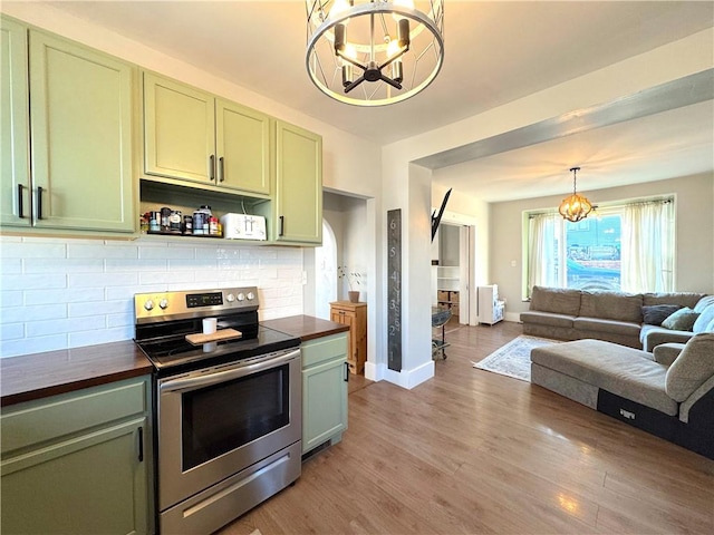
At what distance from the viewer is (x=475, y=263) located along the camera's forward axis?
625 cm

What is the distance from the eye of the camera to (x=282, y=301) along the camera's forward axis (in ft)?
8.30

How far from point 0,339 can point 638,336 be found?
6.56 meters

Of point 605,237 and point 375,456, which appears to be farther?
point 605,237

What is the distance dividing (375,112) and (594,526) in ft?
10.2

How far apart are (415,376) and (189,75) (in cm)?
335

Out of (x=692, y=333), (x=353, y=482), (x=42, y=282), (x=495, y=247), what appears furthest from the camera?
(x=495, y=247)

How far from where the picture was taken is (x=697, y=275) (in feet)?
15.0

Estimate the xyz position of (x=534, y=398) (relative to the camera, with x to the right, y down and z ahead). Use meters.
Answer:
(1.77, 1.30, 2.96)

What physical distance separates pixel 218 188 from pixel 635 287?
6.74 metres

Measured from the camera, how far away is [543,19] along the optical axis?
1.61 m

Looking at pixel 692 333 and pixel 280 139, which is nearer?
pixel 280 139

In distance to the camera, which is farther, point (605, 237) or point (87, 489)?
point (605, 237)

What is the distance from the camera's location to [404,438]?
2.32m

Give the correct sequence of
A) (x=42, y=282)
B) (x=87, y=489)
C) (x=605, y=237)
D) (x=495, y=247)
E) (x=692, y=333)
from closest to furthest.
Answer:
(x=87, y=489) < (x=42, y=282) < (x=692, y=333) < (x=605, y=237) < (x=495, y=247)

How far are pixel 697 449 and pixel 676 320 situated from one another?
2.53 metres

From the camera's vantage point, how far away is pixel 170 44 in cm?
183

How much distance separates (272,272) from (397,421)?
166cm

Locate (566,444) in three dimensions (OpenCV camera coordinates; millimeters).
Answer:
(1565, 1323, 2225)

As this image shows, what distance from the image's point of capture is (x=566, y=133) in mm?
2484

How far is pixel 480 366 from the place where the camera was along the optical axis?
3.87 metres

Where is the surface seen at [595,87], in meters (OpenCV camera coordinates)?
(1.64, -1.24, 2.04)

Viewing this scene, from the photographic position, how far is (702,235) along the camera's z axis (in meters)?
4.53
